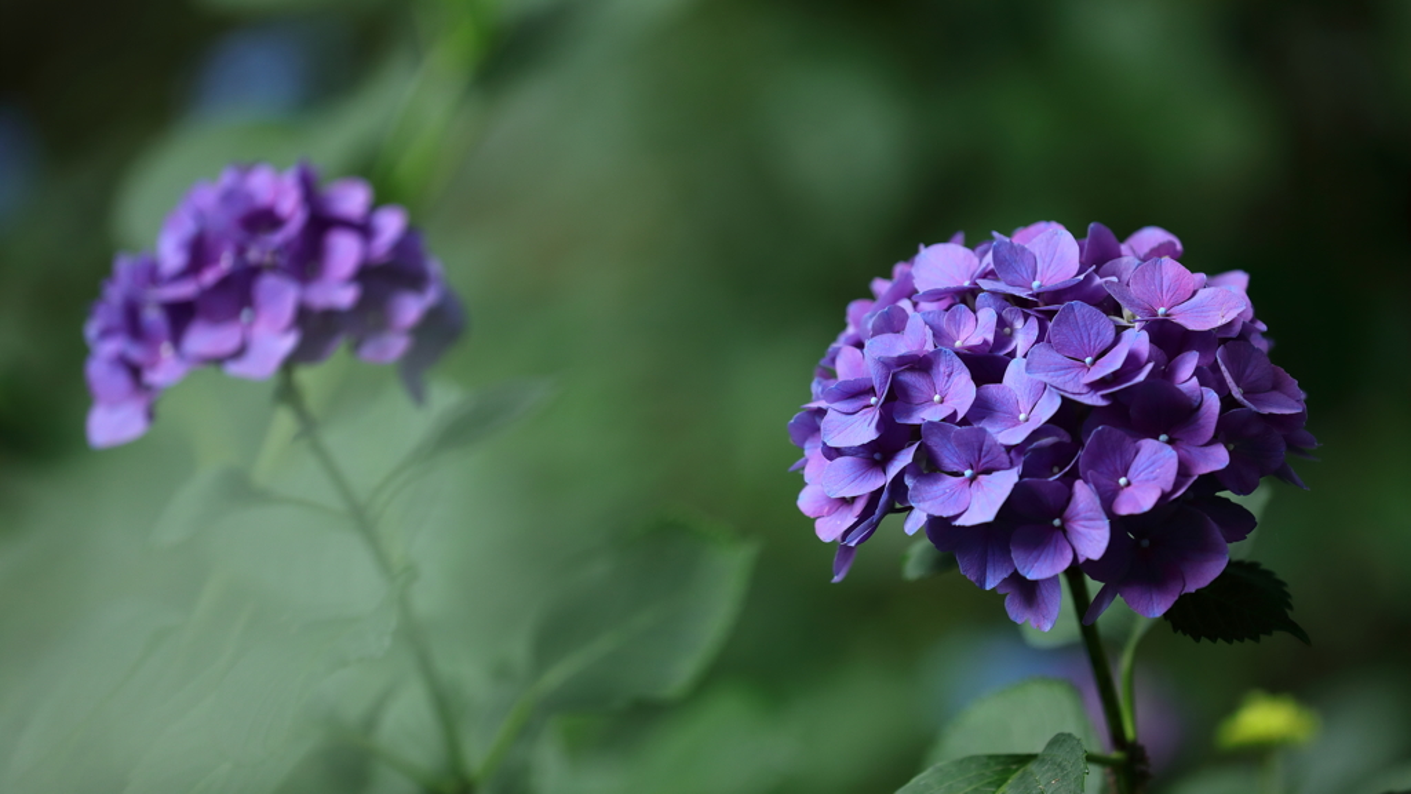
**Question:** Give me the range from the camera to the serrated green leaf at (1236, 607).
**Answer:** 18.7 in

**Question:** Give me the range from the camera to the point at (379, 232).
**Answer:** 26.3 in

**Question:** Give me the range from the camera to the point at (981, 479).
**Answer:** 18.0 in

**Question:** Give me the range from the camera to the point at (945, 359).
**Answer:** 18.6 in

